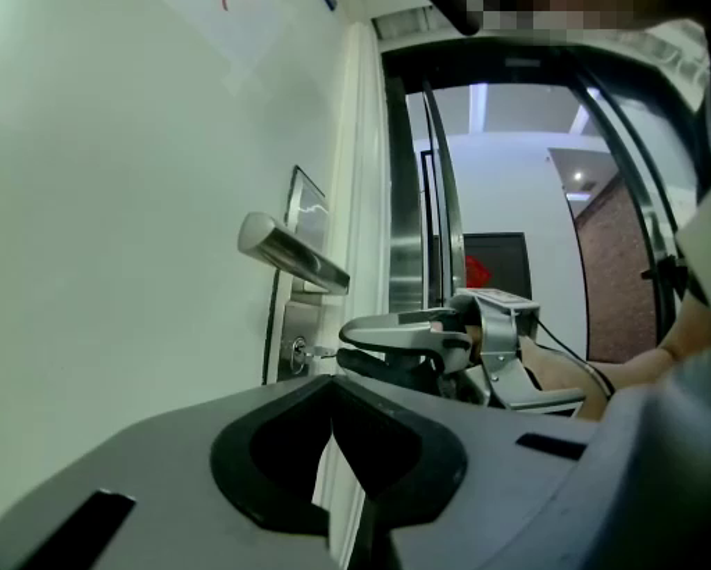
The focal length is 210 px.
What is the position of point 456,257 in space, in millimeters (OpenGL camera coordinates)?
(284, 74, -570)

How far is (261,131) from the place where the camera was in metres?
0.16

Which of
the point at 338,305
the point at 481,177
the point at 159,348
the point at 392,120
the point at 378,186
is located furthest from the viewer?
the point at 481,177

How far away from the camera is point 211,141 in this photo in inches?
4.43

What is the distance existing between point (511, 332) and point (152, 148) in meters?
0.28

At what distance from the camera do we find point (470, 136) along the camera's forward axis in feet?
10.85

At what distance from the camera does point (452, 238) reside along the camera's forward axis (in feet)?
1.91

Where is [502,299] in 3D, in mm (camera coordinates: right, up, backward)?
(134, -14, -177)

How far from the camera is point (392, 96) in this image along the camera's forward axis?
0.73 metres

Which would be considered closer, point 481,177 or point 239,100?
point 239,100

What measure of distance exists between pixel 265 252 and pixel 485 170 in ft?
14.58

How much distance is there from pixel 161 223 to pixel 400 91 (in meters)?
1.10

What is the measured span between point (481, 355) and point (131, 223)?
0.24 m

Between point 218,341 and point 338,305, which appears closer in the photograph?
point 218,341

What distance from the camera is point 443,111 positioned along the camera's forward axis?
10.761ft

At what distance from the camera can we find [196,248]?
0.372ft

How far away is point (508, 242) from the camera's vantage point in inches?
127.65

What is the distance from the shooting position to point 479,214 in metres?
3.24

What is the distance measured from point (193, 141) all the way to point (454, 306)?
0.25 m

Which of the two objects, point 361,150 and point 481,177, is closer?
point 361,150

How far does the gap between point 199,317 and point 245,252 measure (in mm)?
70

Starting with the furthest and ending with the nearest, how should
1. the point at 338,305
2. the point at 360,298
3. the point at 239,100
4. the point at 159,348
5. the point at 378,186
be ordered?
the point at 378,186
the point at 360,298
the point at 338,305
the point at 239,100
the point at 159,348

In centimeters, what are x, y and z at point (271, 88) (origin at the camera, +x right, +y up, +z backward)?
(-8.3, 21.3, -16.1)
